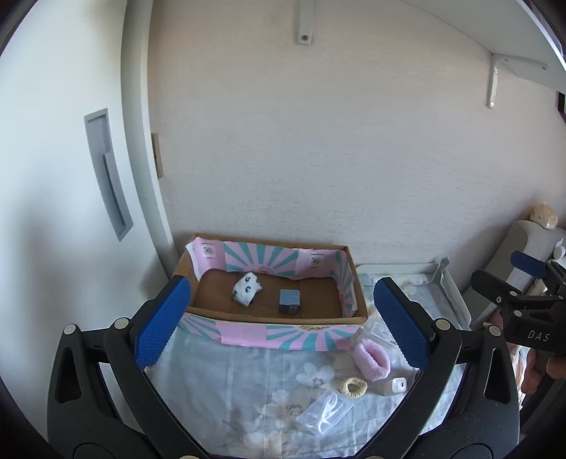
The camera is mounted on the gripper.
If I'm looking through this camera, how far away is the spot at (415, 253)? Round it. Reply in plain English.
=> From the viewpoint of this photo, the spot at (415, 253) is 44 centimeters away.
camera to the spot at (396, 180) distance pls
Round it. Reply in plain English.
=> In this image, the depth of the spot at (396, 180) is roughly 35 centimeters.
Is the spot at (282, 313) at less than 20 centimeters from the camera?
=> Nope
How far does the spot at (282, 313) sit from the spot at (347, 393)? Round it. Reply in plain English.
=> A straight line from the spot at (347, 393) to the spot at (282, 313) would be 20 centimeters long.
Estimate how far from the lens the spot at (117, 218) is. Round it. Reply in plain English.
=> Along the camera's viewing axis, the spot at (117, 218) is 28 centimeters out.
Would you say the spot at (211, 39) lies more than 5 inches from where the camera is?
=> Yep
